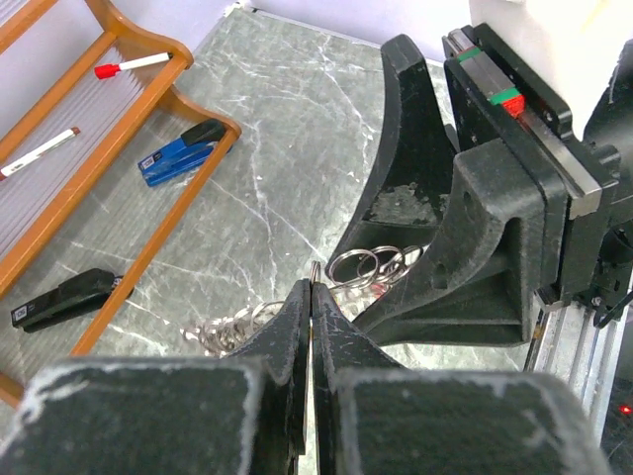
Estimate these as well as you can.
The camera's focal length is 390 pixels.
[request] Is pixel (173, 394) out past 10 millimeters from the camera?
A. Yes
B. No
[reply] A.
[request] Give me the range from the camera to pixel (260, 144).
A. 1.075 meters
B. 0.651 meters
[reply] B.
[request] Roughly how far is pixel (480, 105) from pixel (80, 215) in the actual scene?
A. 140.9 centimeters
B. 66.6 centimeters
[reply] B.
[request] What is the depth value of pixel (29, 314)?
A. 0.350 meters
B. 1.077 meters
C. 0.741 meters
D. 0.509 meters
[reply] D.
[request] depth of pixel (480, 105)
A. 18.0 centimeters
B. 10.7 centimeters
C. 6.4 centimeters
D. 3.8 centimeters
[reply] B.
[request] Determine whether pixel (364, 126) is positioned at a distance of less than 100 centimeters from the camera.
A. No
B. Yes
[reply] B.
